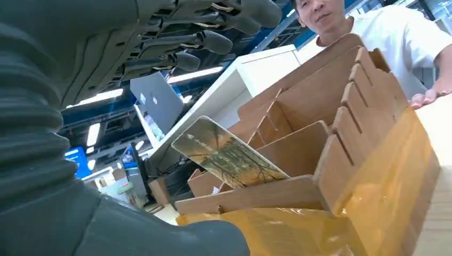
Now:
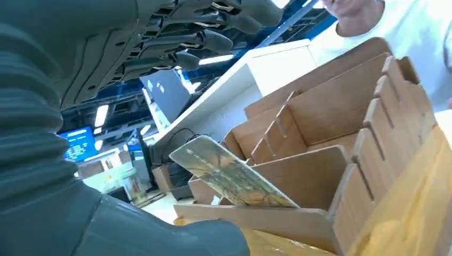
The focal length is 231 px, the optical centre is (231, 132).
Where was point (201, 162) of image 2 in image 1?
[200, 147]
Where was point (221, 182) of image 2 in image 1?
[220, 165]
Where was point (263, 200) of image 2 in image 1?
[259, 178]
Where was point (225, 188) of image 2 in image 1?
[223, 170]
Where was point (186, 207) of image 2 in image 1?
[188, 202]
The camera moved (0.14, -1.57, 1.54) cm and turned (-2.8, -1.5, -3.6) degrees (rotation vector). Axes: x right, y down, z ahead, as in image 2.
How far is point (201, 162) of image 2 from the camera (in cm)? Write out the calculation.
In image 1: (200, 147)
Lens distortion: small
With the camera's turn undone = (200, 147) rotated by (2.8, 1.5, 3.6) degrees = (206, 134)
Shift in y = 134 − 162 = -28 px
Pixels from centre = 134 − 132 = 2 px
Depth = (focal length × move down − pixels from centre × move ahead) / shift = (231 × (-1.57) − 2 × 1.54) / (-28) = (-362.67 − 3.08) / (-28) = -365.75 / (-28) = 13.1 cm
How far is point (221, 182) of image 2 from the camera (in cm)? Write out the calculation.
In image 1: (220, 165)
Lens distortion: small
With the camera's turn undone = (220, 165) rotated by (2.8, 1.5, 3.6) degrees = (224, 153)
Shift in y = 153 − 182 = -29 px
Pixels from centre = 153 − 132 = 21 px
Depth = (focal length × move down − pixels from centre × move ahead) / shift = (231 × (-1.57) − 21 × 1.54) / (-29) = (-362.67 − 32.34) / (-29) = -395.01 / (-29) = 13.6 cm
